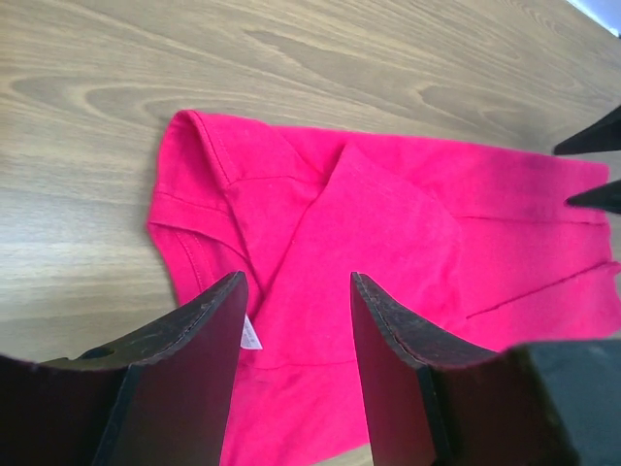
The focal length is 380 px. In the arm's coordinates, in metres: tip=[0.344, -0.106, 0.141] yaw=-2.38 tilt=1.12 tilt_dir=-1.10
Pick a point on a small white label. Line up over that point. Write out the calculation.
Small white label: at (250, 342)
Where the gripper would land: (209, 287)
Error right in the picture ≈ 0.018 m
Error up in the picture ≈ -0.034 m
Picture right, in the arm's axes = (cos(yaw), sin(yaw)) = (cos(-2.38), sin(-2.38)) = (-0.724, -0.690)
Picture up, in the arm's axes = (-sin(yaw), cos(yaw)) = (0.690, -0.724)
Move = error right × picture right + error up × picture up = 0.018 × (-0.724, -0.690) + (-0.034) × (0.690, -0.724) = (-0.036, 0.012) m
Target = tip + move = (0.344, -0.106) + (-0.036, 0.012) = (0.308, -0.094) m
Distance to move = √((-0.036)² + 0.012²) = 0.038 m
Lined up already (within 0.02 m)? 0.038 ≥ 0.02, so no
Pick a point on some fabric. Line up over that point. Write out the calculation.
Fabric: at (464, 230)
Where the gripper would land: (209, 287)
Error right in the picture ≈ 0.267 m
Error up in the picture ≈ 0.061 m
Picture right, in the arm's axes = (cos(yaw), sin(yaw)) = (cos(-2.38), sin(-2.38)) = (-0.724, -0.690)
Picture up, in the arm's axes = (-sin(yaw), cos(yaw)) = (0.690, -0.724)
Move = error right × picture right + error up × picture up = 0.267 × (-0.724, -0.690) + 0.061 × (0.690, -0.724) = (-0.151, -0.228) m
Target = tip + move = (0.344, -0.106) + (-0.151, -0.228) = (0.193, -0.334) m
Distance to move = √((-0.151)² + (-0.228)²) = 0.273 m
Lined up already (within 0.02 m)? 0.273 ≥ 0.02, so no
